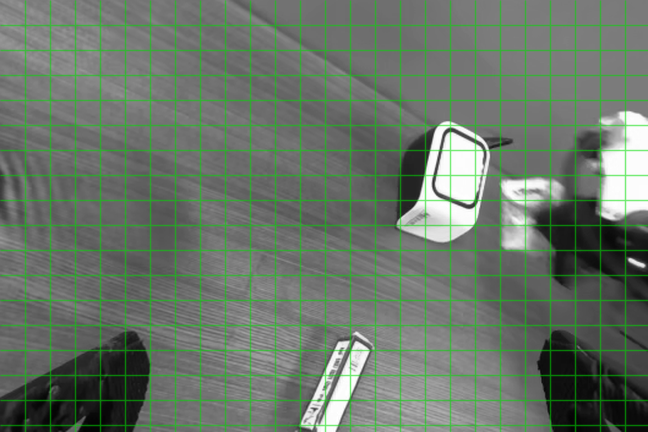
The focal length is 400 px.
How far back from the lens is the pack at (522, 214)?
around 15.7 inches

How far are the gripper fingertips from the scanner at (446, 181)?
around 15.0 inches

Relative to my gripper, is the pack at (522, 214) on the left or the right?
right

